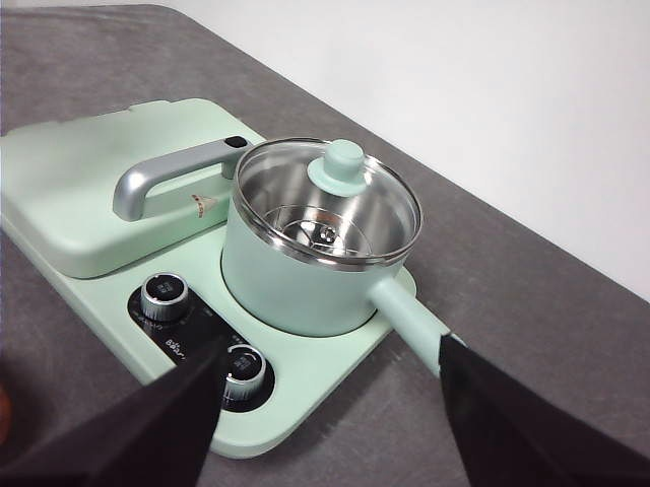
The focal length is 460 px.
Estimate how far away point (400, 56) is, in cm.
75.0
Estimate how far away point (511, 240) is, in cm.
67.8
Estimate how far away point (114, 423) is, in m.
0.080
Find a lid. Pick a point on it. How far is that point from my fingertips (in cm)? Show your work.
Where the fingertips would meet: at (336, 351), depth: about 12.3 cm
Lid: at (317, 198), depth: about 37.3 cm
Ahead = object depth - fingertip depth = 37.3 - 12.3 = 25.0 cm
Right of the fingertips: about -1.4 cm
Down from the fingertips: about -6.5 cm
Straight-line distance = sqrt(ahead^2 + right^2 + down^2) = sqrt(25.0^2 + (-1.4)^2 + (-6.5)^2) = 25.9 cm
